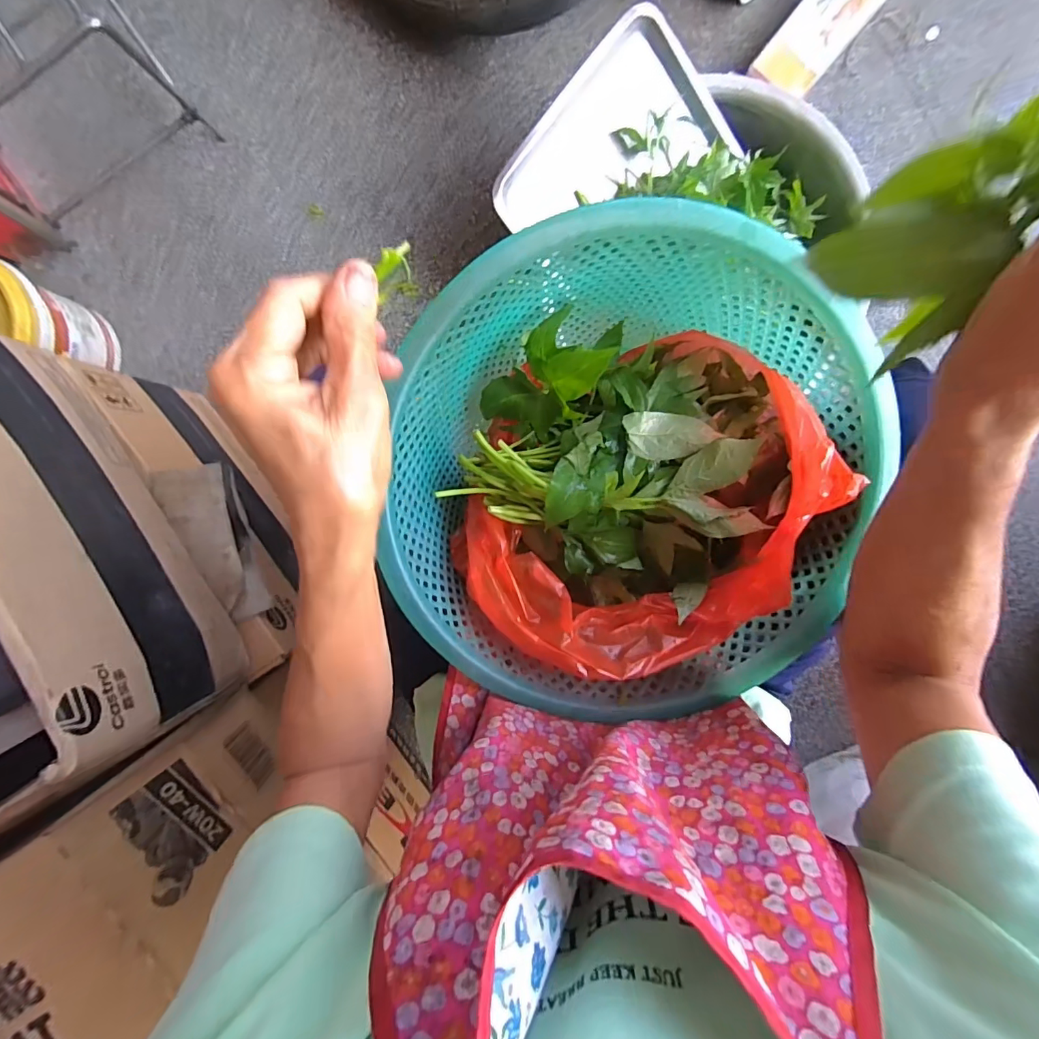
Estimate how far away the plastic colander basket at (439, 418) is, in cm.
36.5
